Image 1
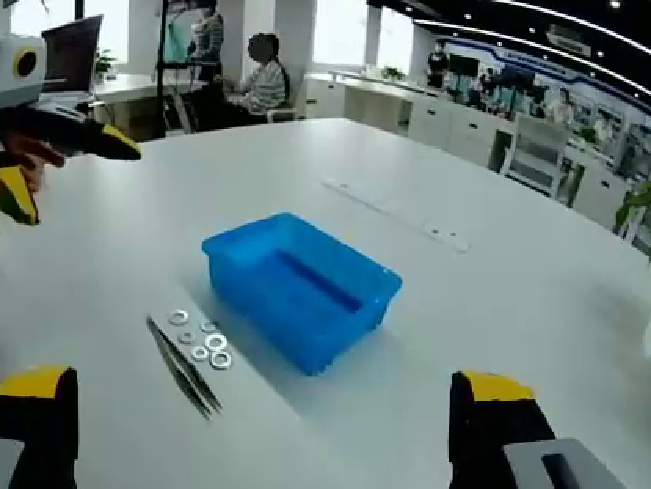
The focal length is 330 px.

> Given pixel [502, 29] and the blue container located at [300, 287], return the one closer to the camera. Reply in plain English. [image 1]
The blue container located at [300, 287].
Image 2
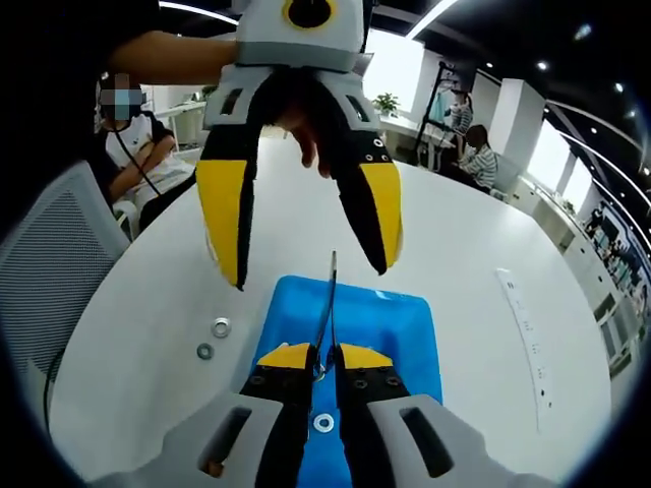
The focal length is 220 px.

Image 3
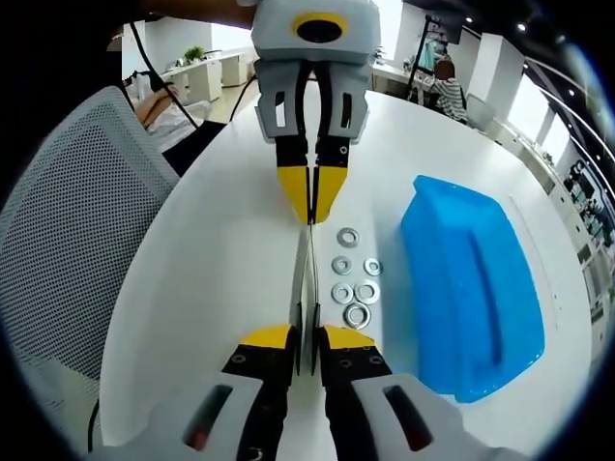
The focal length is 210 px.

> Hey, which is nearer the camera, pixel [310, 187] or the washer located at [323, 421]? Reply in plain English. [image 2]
Closer: the washer located at [323, 421]
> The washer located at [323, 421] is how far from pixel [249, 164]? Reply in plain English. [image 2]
My estimate is 0.17 meters.
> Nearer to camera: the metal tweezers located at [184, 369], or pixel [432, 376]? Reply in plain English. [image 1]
The metal tweezers located at [184, 369], by the look of it.
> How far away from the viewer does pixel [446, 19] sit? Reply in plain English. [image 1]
Estimated at 5.15 meters.
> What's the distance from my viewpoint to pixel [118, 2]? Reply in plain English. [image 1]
2.64 meters from the camera.
